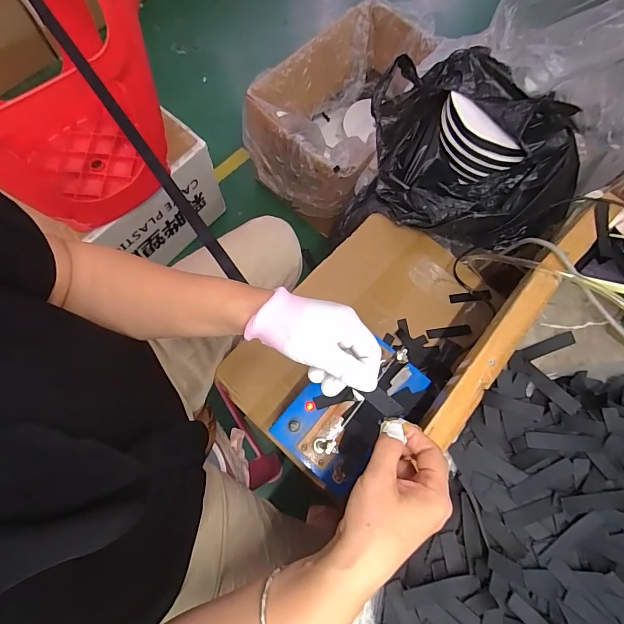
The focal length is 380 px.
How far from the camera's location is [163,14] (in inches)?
56.07

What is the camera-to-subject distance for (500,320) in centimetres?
41.6

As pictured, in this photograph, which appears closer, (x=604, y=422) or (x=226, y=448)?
(x=604, y=422)

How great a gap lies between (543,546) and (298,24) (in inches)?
68.58

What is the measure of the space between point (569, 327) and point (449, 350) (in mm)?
195

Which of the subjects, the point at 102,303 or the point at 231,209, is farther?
the point at 231,209

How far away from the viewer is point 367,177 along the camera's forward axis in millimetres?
764

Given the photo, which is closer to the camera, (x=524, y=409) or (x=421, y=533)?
(x=421, y=533)

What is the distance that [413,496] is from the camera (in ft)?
0.91

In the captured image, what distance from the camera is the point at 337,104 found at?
46.13 inches

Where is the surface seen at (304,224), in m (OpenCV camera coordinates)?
(-0.024, -0.270, 1.194)

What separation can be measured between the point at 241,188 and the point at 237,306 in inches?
40.61

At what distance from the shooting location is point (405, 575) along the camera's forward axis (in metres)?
0.36

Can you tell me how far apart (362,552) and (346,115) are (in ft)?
4.03

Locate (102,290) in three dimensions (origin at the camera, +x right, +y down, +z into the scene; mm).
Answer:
(-181, -18, 334)

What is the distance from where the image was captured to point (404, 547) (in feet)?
0.86

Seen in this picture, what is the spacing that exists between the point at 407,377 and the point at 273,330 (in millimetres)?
222

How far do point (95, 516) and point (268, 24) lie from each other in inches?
69.38

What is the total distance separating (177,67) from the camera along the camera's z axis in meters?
1.42

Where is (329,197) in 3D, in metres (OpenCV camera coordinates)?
(0.043, -0.286, 0.964)

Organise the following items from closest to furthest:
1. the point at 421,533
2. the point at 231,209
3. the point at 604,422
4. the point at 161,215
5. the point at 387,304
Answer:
the point at 421,533 → the point at 604,422 → the point at 387,304 → the point at 161,215 → the point at 231,209

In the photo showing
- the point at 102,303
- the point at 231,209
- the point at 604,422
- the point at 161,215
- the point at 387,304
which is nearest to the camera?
the point at 102,303

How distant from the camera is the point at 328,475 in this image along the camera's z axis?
0.44 metres
